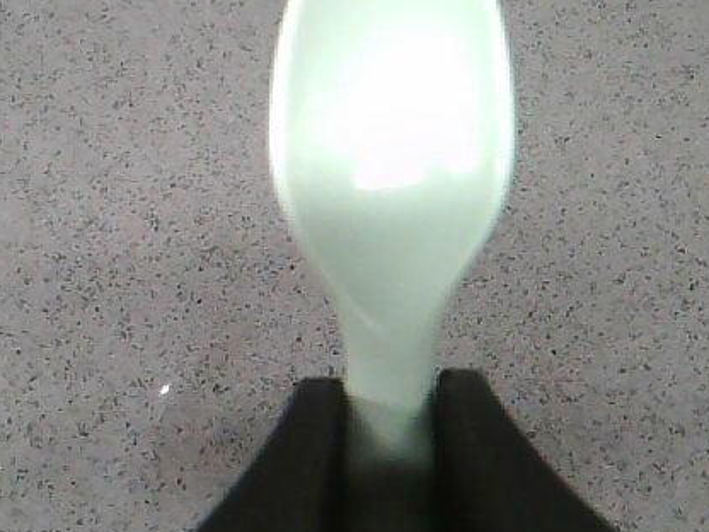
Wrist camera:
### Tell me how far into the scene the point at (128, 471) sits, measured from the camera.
~362 millimeters

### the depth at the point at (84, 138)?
~401 millimeters

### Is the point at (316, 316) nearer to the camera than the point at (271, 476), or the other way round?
the point at (271, 476)

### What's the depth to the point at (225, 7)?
~421 millimeters

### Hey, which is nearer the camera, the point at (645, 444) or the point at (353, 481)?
the point at (353, 481)

